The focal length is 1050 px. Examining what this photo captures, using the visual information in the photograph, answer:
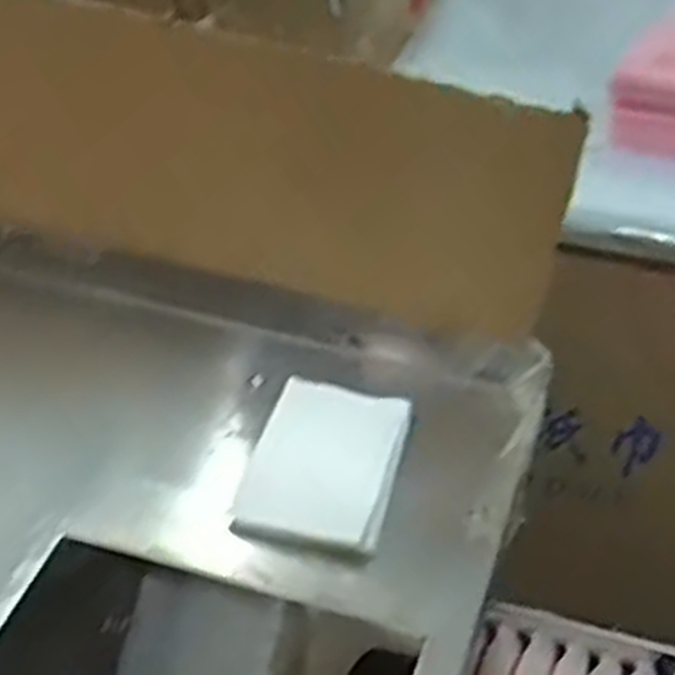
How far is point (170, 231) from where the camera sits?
0.584 meters

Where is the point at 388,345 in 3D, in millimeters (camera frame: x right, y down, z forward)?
(28, 5, 570)

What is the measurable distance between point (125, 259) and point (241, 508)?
18.7 centimetres

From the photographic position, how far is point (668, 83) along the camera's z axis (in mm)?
626

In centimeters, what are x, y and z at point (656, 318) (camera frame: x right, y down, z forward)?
(19.5, -1.0, 64.3)

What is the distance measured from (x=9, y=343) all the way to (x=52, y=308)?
1.56 inches

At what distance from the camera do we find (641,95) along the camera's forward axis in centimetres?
63.9

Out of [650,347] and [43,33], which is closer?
[43,33]

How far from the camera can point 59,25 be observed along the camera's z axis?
1.779ft

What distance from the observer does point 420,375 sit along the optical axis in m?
0.574

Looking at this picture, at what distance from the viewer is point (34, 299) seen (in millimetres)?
642

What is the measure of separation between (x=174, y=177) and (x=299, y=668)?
275 millimetres

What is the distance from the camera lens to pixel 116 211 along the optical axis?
23.31 inches

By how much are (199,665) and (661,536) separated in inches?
13.63

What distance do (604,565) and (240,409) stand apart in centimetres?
30.5

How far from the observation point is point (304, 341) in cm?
59.5

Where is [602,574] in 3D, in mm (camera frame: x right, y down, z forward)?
(195, 174, 751)

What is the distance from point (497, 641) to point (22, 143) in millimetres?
365

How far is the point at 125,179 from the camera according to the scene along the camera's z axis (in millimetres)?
577
